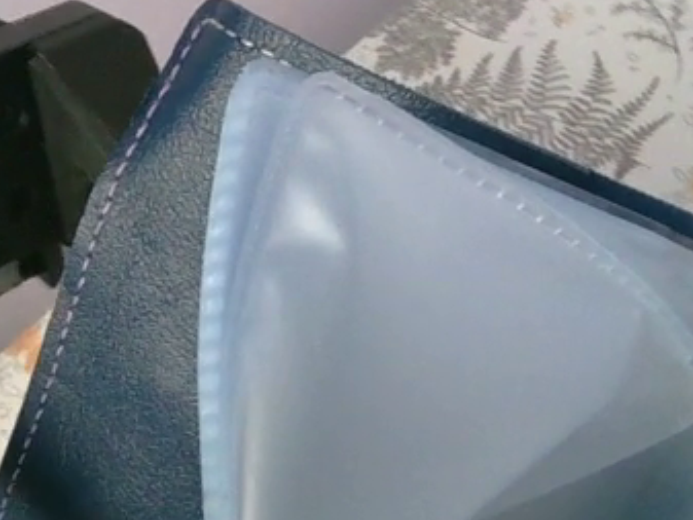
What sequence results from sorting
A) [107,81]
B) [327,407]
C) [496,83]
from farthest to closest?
[496,83]
[107,81]
[327,407]

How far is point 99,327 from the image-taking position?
119mm

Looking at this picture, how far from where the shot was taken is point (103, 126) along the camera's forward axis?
0.14 metres

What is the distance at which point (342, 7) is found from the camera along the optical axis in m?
0.64

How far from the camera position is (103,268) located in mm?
117

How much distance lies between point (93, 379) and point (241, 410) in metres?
0.03

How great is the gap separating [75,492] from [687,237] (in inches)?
3.48

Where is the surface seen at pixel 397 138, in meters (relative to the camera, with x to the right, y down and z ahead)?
(0.006, -0.014, 0.107)

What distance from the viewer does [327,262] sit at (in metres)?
0.11

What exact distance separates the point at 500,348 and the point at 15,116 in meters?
0.09

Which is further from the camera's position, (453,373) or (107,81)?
(107,81)

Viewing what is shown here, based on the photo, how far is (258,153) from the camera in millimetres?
107

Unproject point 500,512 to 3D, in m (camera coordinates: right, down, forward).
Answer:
(0.019, 0.031, 0.111)

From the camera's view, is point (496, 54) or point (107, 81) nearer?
point (107, 81)

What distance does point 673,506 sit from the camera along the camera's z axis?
4.47 inches

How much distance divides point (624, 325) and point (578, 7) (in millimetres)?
492

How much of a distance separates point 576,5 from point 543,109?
0.08m

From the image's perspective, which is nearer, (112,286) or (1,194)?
(112,286)

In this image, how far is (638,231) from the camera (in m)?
0.11

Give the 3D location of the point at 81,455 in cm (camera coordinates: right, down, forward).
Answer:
(-3.9, 2.8, 12.3)

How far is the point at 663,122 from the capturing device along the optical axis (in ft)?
1.60

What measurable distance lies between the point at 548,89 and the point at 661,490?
0.44 meters

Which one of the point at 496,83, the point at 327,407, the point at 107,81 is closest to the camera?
the point at 327,407
